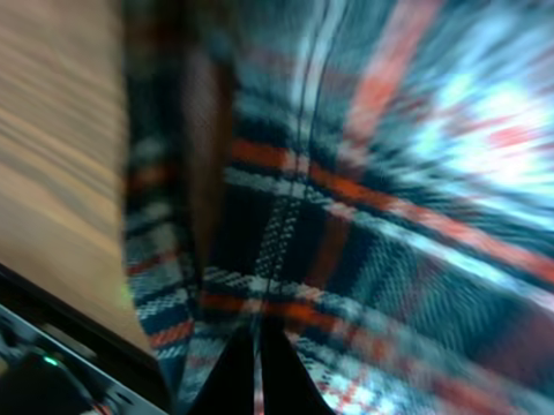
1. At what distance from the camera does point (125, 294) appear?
23.2 centimeters
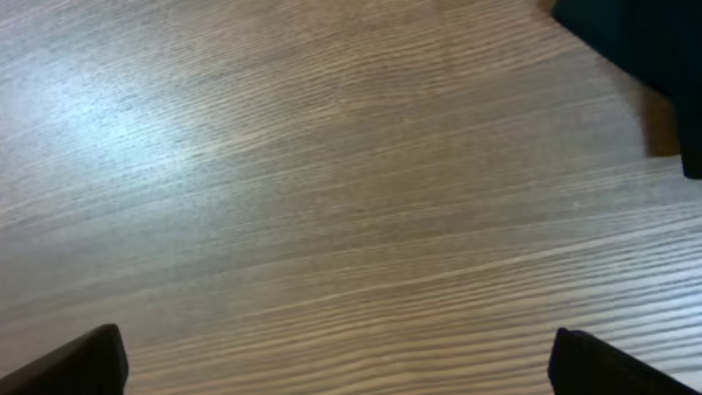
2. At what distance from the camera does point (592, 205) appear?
28.3 centimeters
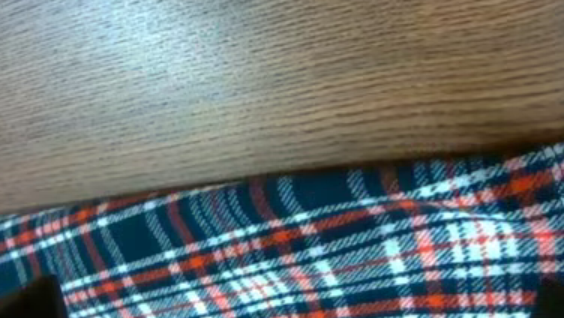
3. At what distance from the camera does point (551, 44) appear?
14.0 centimeters
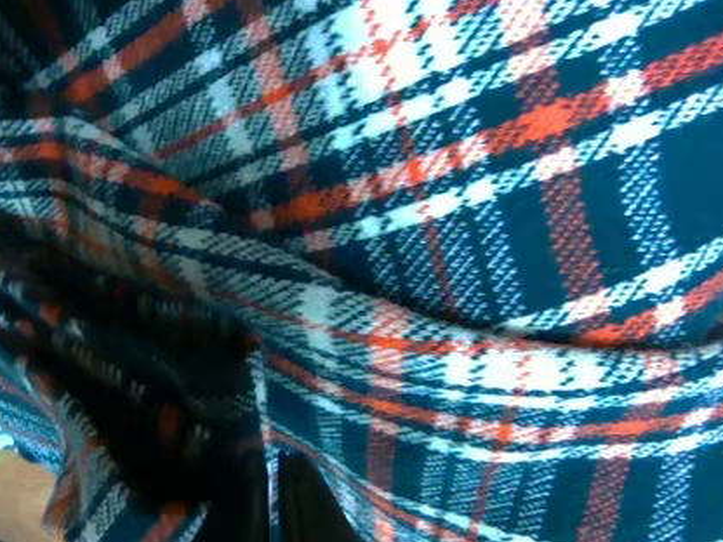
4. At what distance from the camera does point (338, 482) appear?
11.8 centimeters
